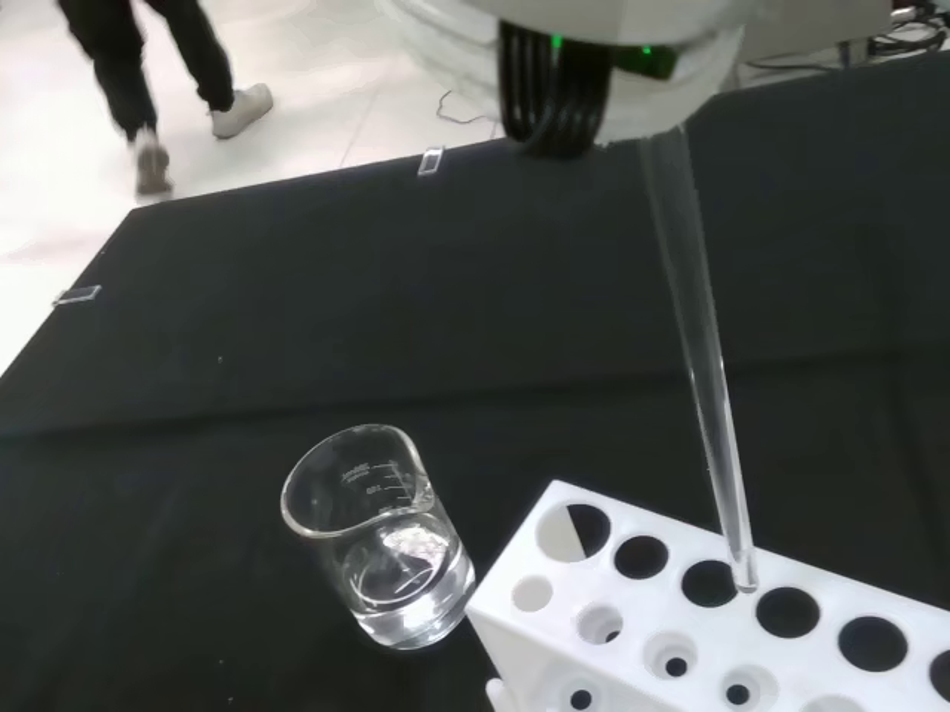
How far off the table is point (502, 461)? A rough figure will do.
0.00 meters
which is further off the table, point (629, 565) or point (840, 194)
point (629, 565)
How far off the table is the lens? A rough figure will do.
0.38 meters
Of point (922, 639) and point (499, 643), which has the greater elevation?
point (922, 639)
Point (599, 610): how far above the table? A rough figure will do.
0.09 meters
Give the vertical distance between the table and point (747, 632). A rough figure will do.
0.09 meters
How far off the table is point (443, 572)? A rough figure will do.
0.04 meters
